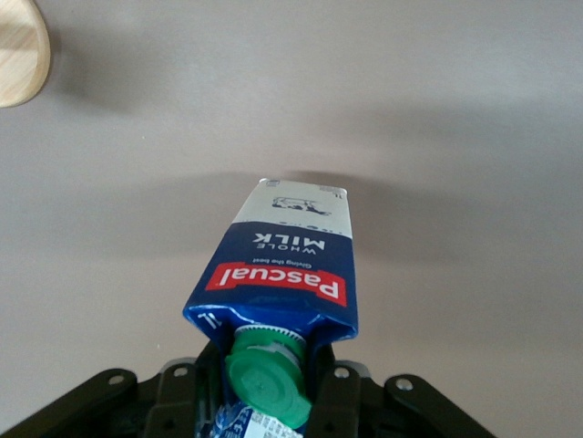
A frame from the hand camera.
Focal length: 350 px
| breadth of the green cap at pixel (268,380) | 2.8 centimeters |
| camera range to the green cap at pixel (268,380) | 12.4 centimeters |
